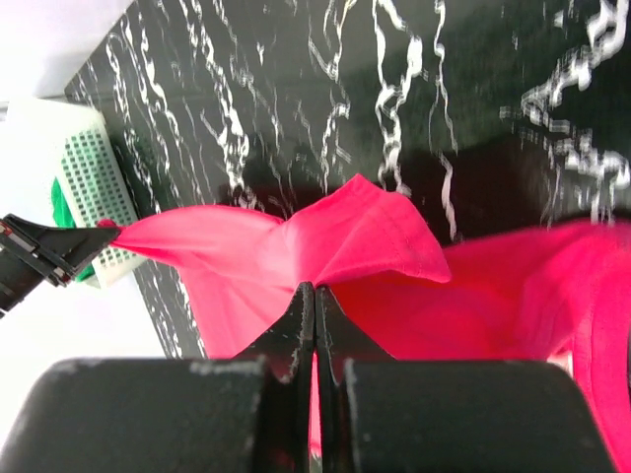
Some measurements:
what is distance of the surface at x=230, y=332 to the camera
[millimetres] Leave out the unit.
600
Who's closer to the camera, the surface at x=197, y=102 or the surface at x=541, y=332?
surface at x=541, y=332
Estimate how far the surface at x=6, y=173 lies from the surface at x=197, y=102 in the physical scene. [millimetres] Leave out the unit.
523
